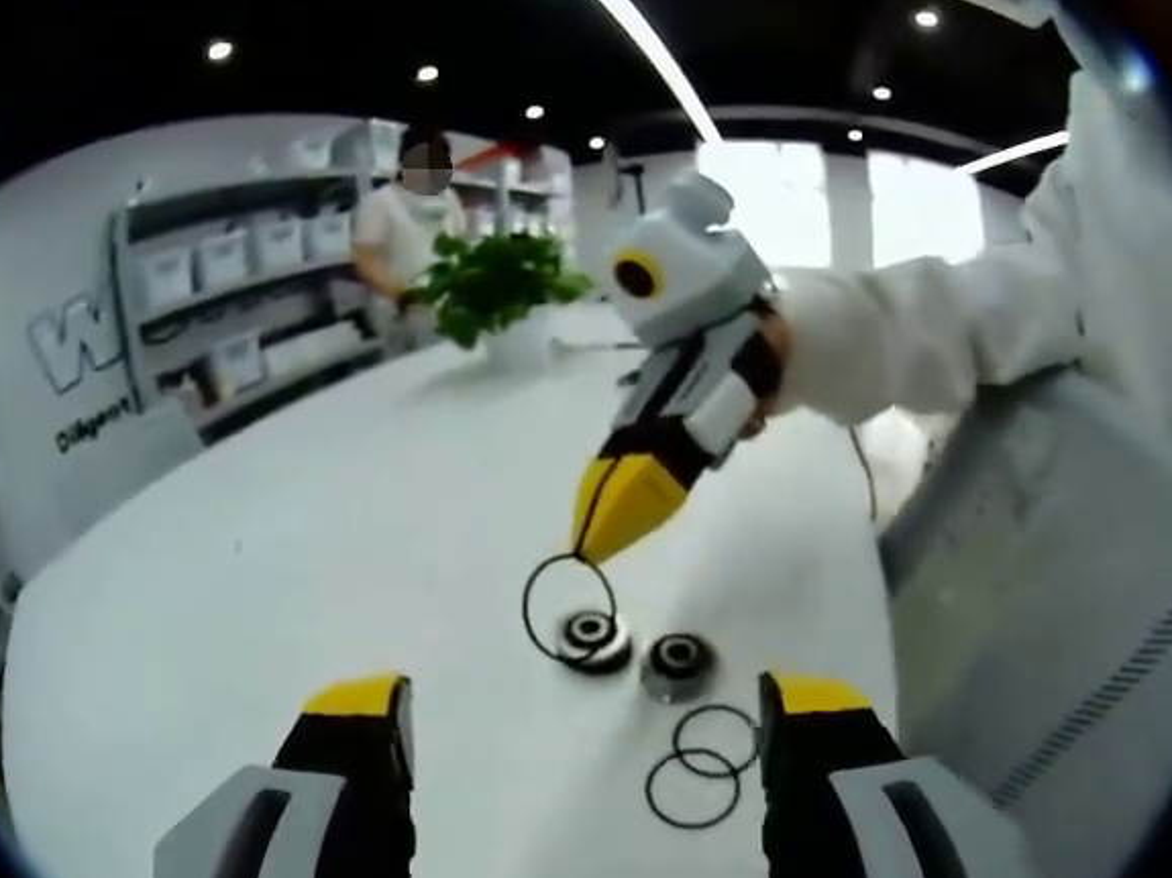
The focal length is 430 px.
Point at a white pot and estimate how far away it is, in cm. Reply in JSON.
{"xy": [520, 349], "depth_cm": 83.4}
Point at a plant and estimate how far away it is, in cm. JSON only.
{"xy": [484, 284], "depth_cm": 73.4}
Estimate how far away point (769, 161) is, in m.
3.67
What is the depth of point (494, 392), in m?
0.74
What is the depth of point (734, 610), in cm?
25.7
